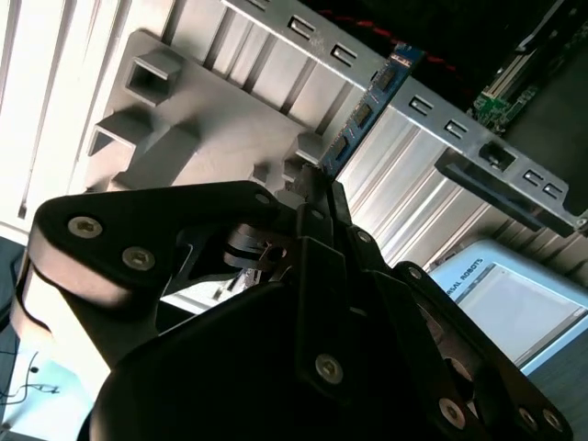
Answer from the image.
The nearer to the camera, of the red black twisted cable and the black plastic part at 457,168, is the red black twisted cable.
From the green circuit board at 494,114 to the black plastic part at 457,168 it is 15.4 cm.
